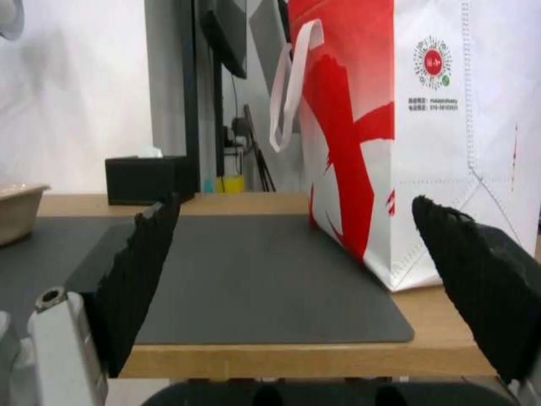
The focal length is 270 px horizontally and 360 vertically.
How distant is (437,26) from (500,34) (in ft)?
0.237

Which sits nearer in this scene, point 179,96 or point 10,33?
point 10,33

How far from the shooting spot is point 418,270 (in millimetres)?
302

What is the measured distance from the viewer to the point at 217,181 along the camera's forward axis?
1.107m

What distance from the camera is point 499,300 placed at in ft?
0.253

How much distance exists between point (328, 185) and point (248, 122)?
2229 mm

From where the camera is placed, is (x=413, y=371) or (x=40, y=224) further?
(x=40, y=224)

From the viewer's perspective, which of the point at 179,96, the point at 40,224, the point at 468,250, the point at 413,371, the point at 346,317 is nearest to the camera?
the point at 468,250

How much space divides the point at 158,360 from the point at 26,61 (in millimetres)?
1009

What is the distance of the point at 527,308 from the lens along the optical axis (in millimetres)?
70

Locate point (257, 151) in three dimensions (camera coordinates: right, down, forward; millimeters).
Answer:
(-141, -368, 2685)

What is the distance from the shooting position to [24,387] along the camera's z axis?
61mm

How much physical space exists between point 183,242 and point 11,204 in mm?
276

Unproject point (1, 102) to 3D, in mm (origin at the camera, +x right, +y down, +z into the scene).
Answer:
(-865, -239, 868)

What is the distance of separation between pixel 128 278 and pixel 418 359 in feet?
0.804

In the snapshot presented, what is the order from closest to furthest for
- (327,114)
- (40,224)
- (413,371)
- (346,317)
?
1. (413,371)
2. (346,317)
3. (327,114)
4. (40,224)

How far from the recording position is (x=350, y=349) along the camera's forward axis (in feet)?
0.772

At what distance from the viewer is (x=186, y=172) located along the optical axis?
0.759 metres

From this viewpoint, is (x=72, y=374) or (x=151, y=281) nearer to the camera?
(x=72, y=374)

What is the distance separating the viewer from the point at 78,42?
842 millimetres

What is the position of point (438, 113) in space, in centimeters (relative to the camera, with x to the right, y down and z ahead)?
(18.0, -7.2, 29.5)

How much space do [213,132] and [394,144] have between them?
1225mm

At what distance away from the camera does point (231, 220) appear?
583 millimetres
